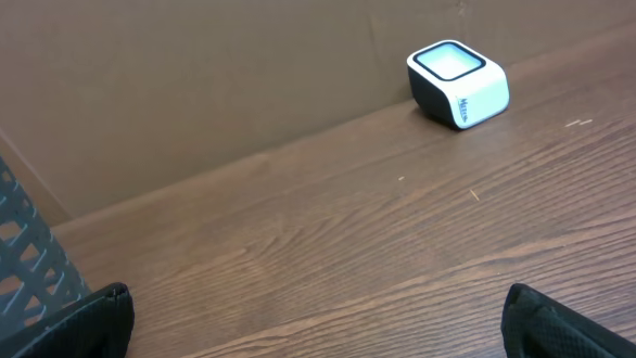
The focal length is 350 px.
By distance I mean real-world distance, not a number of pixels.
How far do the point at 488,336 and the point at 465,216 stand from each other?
12.7 cm

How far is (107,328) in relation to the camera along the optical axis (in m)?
0.081

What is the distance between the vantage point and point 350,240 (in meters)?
0.367

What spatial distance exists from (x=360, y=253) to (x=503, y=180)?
0.169 metres

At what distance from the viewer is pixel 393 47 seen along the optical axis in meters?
0.586

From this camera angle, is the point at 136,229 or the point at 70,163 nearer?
the point at 136,229

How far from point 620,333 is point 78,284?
373 mm

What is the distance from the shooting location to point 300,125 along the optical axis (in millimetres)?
639

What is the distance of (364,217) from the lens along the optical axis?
1.284 feet

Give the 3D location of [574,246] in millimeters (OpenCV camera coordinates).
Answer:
(203, 54, 280)

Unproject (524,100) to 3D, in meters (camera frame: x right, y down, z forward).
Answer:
(0.289, -0.110, 0.495)

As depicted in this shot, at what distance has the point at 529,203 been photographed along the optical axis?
0.333 m

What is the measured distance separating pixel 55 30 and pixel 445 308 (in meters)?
0.657

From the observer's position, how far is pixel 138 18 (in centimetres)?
53.4

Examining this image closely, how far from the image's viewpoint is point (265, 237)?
1.367ft

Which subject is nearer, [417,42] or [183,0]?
[183,0]

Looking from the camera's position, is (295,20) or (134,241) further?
(295,20)

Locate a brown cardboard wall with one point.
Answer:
[180,71]
